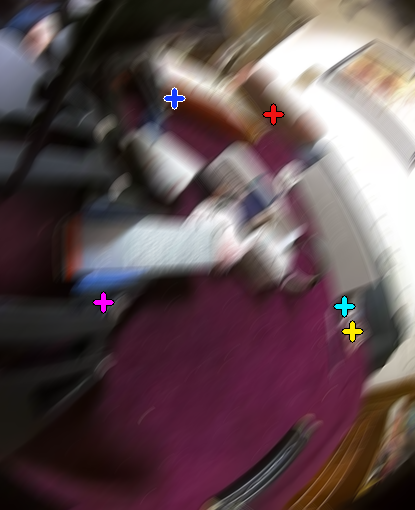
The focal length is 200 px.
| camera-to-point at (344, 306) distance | 29.7 centimeters |
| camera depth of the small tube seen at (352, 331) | 28.2 centimeters |
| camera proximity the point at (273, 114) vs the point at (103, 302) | The point at (103, 302) |
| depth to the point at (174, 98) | 23.0 centimeters |
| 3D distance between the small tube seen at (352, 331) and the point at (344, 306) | 6.0 centimeters |
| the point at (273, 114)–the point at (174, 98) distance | 143.5 centimeters |
